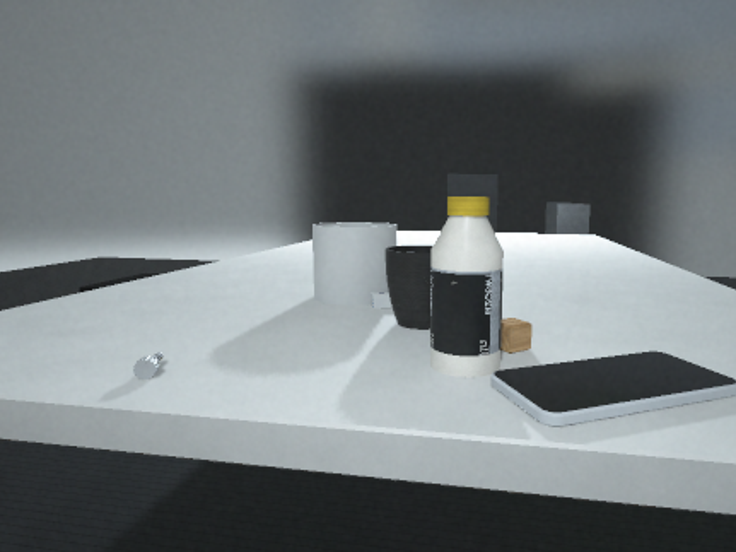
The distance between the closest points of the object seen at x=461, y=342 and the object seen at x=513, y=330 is 0.019 m.
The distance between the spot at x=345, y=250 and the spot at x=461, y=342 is 0.251 m.
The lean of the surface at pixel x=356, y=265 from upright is 1 degree.
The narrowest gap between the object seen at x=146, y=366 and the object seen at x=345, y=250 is 0.225 m.
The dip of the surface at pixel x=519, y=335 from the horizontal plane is 89 degrees.
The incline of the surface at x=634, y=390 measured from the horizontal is 1 degree.
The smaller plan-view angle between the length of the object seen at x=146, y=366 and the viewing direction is 4 degrees.
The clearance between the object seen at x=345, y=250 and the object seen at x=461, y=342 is 0.194 m.
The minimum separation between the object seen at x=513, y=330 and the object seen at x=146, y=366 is 0.249 m.
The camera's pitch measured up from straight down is 81 degrees.
